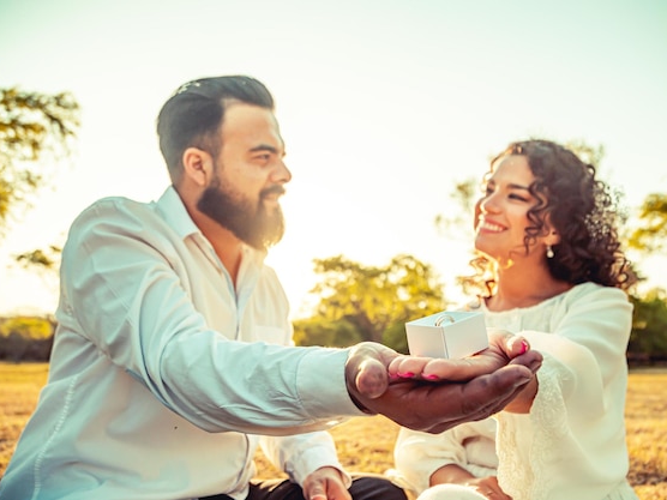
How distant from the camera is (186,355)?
1680mm

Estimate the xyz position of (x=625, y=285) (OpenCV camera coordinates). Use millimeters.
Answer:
(1581, 195, 3225)

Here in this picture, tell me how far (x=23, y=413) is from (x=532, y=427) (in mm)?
8404

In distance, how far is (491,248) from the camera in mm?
3058

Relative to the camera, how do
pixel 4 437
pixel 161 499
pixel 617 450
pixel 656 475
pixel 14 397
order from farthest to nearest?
pixel 14 397, pixel 4 437, pixel 656 475, pixel 617 450, pixel 161 499

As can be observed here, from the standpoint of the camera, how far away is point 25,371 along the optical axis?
23885 mm

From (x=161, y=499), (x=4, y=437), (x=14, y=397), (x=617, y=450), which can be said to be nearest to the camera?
(x=161, y=499)

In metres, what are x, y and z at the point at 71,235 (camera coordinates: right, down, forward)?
(-0.93, -0.05, 2.15)

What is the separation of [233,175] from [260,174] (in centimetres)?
13

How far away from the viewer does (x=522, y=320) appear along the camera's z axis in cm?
298

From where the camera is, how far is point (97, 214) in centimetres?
215

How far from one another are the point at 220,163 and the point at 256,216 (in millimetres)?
298

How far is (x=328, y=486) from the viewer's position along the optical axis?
8.35ft

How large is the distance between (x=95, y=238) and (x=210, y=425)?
2.64ft

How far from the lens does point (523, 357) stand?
5.35 feet

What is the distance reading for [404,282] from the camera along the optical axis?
860 inches

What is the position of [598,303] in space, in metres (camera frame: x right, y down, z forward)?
(1.21, 0.25, 2.73)

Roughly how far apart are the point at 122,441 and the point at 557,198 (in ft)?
7.61

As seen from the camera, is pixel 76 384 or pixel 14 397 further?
pixel 14 397

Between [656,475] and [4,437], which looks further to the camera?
[4,437]

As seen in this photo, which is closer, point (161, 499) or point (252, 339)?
point (161, 499)

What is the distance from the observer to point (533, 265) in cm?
316

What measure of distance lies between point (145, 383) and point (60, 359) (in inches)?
24.4
